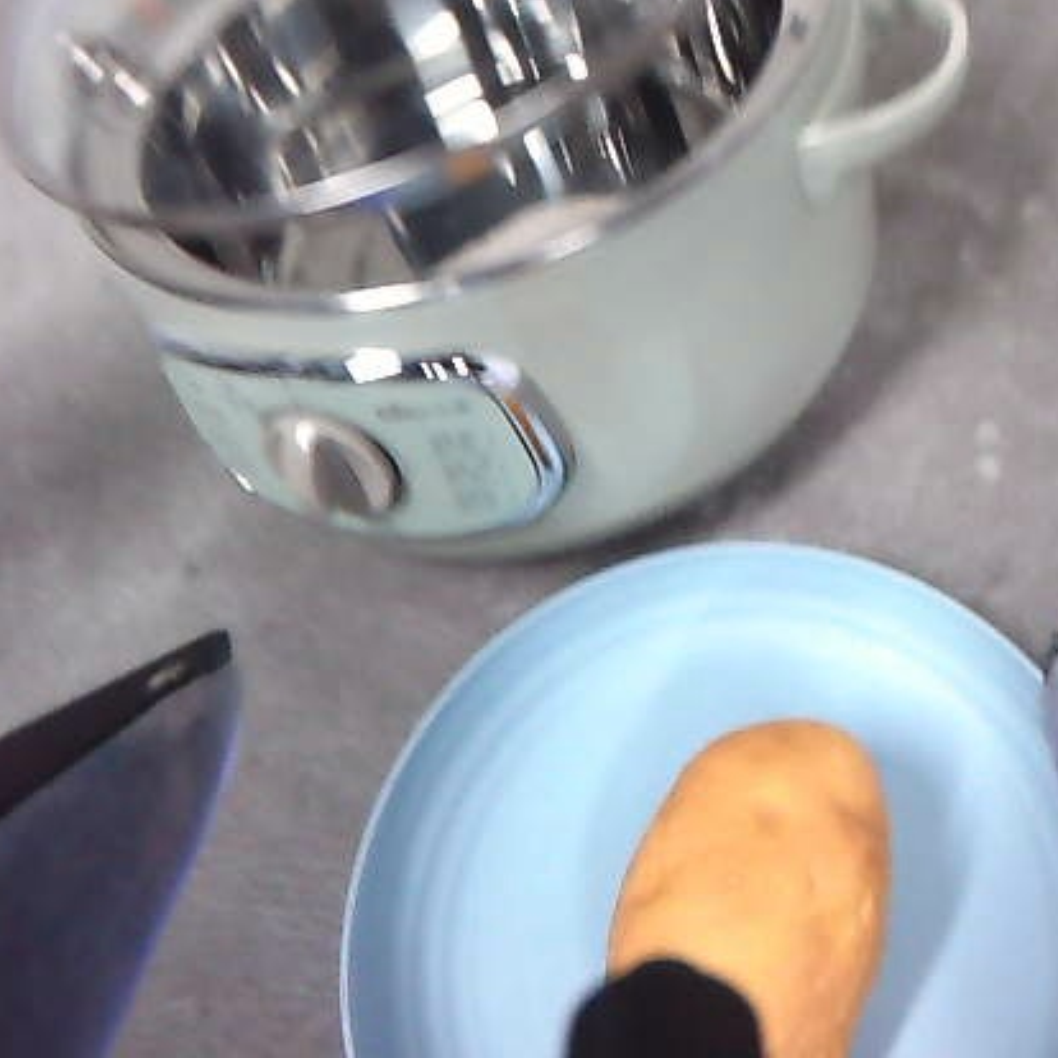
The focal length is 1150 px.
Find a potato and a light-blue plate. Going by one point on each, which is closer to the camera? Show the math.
Potato: pixel (760, 872), depth ≈ 25.5 cm
Light-blue plate: pixel (527, 788), depth ≈ 33.6 cm
Compare the depths: 25.5 < 33.6
Answer: potato
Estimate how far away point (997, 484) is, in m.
0.371
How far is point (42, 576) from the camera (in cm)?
43.1
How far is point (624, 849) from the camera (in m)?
0.322
